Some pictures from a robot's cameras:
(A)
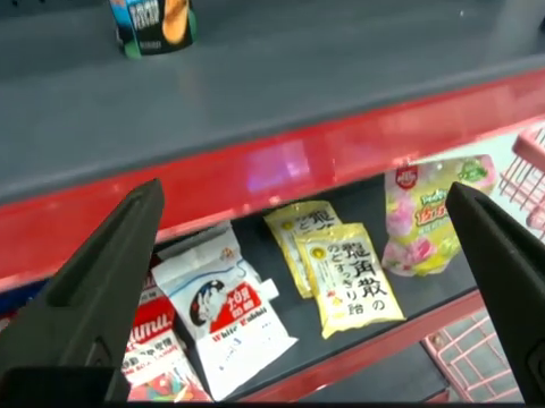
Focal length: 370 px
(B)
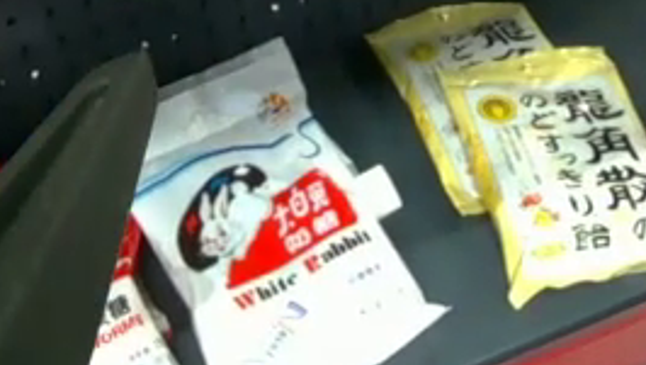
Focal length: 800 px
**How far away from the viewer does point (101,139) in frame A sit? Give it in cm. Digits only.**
21.9

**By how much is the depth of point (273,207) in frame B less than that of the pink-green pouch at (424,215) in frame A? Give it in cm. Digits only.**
7.5

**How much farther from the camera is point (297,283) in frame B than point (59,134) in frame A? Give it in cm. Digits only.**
23.7

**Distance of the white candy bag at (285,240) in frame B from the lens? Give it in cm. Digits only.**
47.4

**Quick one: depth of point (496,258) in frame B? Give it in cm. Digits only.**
49.8

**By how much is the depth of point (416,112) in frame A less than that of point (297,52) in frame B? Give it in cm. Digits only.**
37.5

